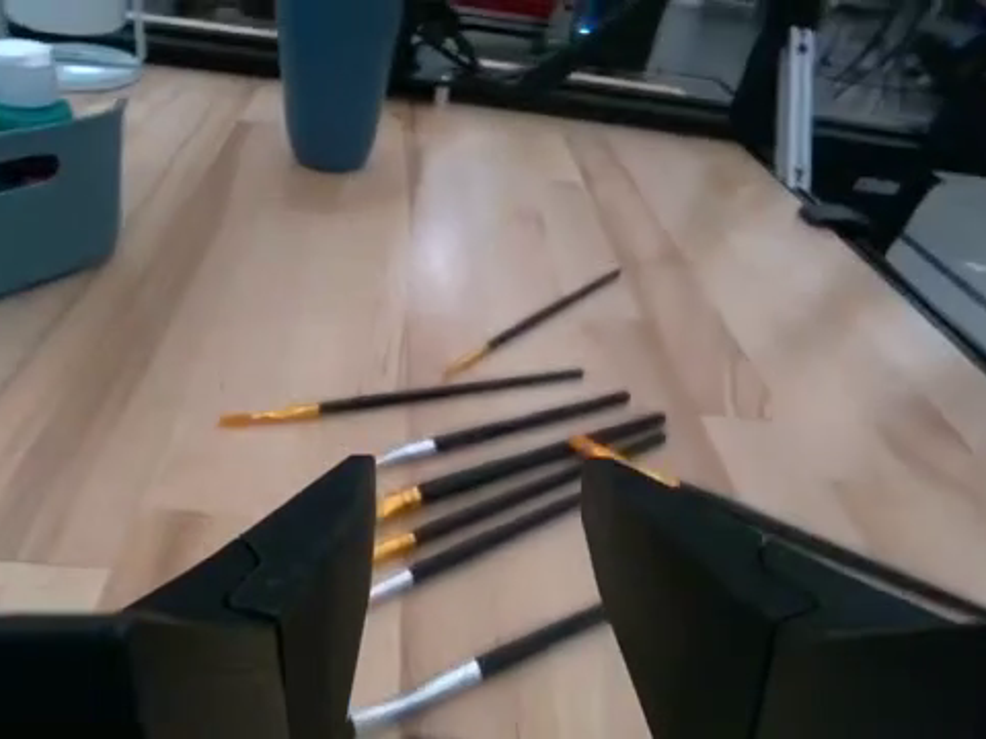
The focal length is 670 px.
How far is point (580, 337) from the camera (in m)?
0.35
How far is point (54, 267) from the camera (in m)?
0.32
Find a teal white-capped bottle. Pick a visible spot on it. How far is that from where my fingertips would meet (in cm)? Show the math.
Where the fingertips would meet: pixel (484, 491), depth ≈ 11.0 cm
Teal white-capped bottle: pixel (27, 105), depth ≈ 28.9 cm
Forward = object depth − fingertip depth = 28.9 − 11.0 = 17.9 cm
Right of the fingertips ≈ -18.3 cm
Down from the fingertips ≈ -13.8 cm
Straight-line distance = √(forward² + right² + down²) = √(17.9² + (-18.3)² + (-13.8)²) = 29.1 cm
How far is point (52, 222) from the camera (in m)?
0.31
